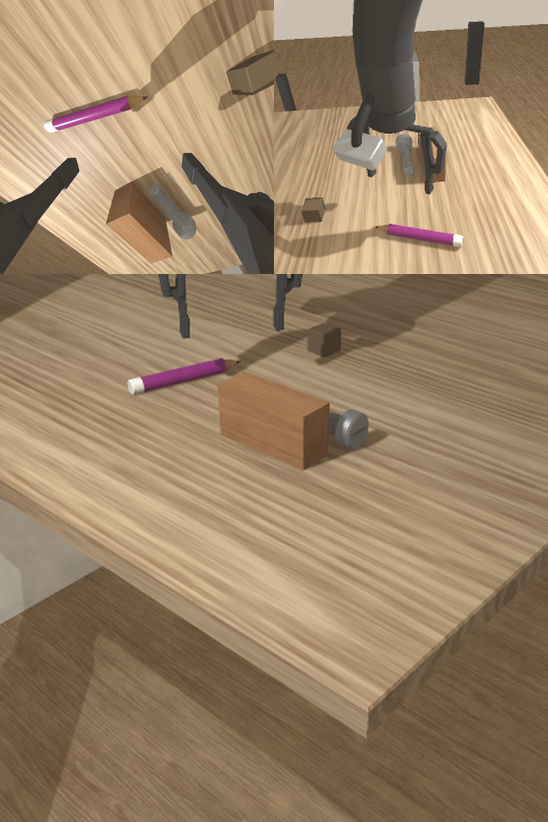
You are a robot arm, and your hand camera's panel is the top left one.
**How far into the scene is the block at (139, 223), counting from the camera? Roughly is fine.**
16 cm

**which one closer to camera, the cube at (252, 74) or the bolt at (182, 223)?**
The cube

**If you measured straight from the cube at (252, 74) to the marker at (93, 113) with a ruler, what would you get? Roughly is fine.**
17 cm

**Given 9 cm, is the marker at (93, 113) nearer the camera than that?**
No

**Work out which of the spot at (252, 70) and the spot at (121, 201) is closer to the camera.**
The spot at (252, 70)

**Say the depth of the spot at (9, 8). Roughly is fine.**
13 cm

